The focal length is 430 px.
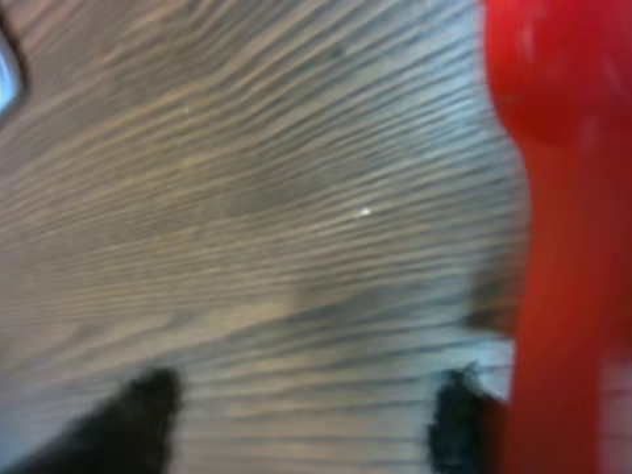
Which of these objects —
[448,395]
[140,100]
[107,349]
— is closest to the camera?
[448,395]

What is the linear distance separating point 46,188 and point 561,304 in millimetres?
196

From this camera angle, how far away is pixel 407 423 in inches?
5.12

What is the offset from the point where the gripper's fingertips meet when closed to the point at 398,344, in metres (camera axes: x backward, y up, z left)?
(-0.027, 0.004, -0.025)

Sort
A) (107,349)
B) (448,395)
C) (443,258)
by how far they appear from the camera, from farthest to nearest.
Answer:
(107,349) → (443,258) → (448,395)

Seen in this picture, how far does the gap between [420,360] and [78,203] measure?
0.148m

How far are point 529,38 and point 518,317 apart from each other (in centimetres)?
6.1

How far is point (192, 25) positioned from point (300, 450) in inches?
5.84

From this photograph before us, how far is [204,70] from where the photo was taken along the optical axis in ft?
0.400

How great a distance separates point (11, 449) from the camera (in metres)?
0.338

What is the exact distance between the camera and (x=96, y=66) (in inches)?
5.62

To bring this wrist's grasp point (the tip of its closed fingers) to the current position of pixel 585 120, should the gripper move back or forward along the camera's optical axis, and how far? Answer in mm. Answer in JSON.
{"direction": "back", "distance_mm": 17}

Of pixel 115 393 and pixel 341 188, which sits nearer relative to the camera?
pixel 341 188

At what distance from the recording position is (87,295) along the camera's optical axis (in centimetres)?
19.6

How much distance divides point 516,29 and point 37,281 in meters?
0.235

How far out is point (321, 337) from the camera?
0.135 m

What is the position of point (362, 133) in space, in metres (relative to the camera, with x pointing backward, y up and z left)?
(-0.106, 0.026, -0.012)

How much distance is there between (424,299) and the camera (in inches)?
4.45

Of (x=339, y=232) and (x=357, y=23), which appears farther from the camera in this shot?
(x=339, y=232)

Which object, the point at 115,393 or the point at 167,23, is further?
the point at 115,393

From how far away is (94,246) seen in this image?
18.0cm

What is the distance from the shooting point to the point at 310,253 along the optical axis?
4.96 inches

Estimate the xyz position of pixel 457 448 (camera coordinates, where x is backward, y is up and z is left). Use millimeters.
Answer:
(-78, -39, -26)

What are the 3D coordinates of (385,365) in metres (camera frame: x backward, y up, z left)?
(-0.127, -0.038, -0.020)

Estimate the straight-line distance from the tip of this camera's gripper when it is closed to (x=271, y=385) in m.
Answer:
0.065

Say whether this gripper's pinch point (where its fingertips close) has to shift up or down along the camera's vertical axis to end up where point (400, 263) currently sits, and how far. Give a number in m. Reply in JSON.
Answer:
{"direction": "up", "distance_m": 0.027}

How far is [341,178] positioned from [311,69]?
2.8 cm
